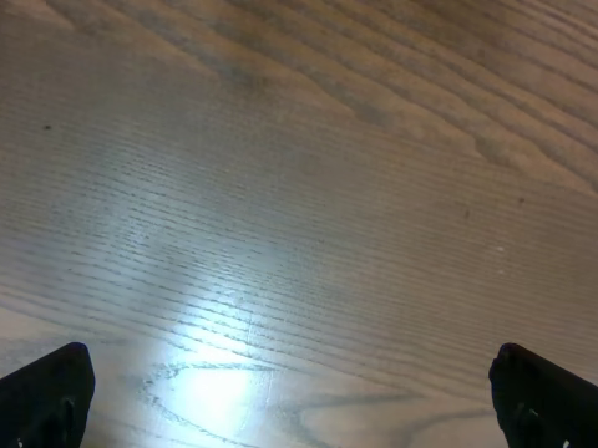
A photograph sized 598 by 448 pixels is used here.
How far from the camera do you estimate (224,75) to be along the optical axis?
229mm

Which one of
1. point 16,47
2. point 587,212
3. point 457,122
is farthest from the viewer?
point 587,212

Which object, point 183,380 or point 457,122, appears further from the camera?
point 183,380

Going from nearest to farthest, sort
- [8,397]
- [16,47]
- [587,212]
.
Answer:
[8,397]
[16,47]
[587,212]

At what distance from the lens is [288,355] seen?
28.9cm

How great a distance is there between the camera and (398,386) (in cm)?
30.9

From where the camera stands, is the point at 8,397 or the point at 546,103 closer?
the point at 8,397

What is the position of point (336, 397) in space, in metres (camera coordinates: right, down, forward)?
(0.028, 0.131, 0.305)

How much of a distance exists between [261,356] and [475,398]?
0.176 metres

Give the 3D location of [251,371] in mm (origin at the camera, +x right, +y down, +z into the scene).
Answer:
(-35, 106, 290)

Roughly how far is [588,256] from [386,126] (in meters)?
0.182

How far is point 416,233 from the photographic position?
0.893 feet

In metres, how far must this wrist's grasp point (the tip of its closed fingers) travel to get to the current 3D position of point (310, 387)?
0.223

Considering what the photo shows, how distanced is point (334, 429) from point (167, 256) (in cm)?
18.8

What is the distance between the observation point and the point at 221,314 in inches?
10.75

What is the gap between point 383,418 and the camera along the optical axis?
317 millimetres

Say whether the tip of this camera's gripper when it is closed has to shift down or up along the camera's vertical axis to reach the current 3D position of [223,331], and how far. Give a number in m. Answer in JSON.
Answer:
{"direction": "down", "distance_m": 0.040}

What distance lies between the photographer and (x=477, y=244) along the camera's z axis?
0.280 m

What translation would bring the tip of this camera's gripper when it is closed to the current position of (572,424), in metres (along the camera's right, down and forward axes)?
(0.051, 0.001, -0.025)

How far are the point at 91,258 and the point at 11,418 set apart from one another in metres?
0.201

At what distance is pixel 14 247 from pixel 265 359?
0.178 meters

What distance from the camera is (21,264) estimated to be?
0.246 m

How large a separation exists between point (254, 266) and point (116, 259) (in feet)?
0.288

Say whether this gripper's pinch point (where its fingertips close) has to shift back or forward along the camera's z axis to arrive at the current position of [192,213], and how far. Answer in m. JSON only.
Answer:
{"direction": "forward", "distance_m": 0.155}

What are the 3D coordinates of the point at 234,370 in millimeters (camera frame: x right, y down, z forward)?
(-46, 105, 288)

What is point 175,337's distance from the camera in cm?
27.4

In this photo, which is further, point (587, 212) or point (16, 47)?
point (587, 212)
